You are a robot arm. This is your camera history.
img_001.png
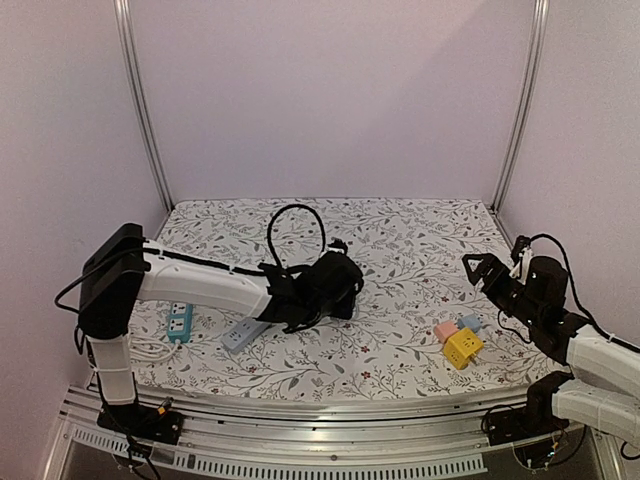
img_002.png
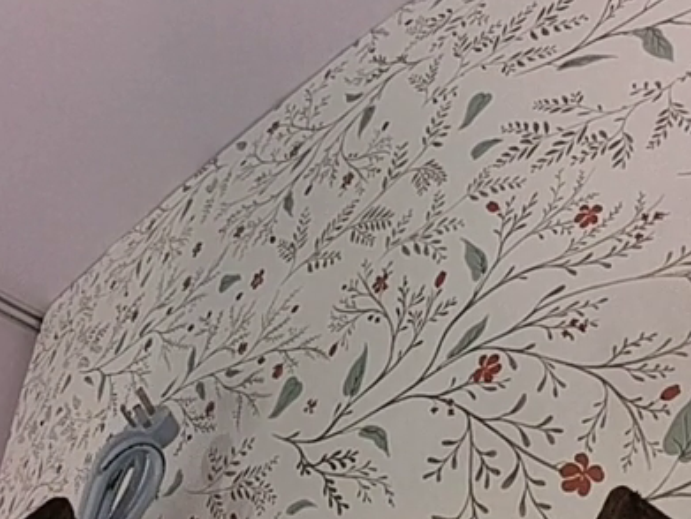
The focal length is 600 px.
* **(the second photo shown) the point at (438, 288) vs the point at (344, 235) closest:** the point at (438, 288)
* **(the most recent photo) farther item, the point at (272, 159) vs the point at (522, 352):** the point at (272, 159)
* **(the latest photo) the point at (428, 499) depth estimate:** 27 cm
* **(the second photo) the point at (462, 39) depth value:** 44 cm
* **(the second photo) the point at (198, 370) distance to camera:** 48 cm
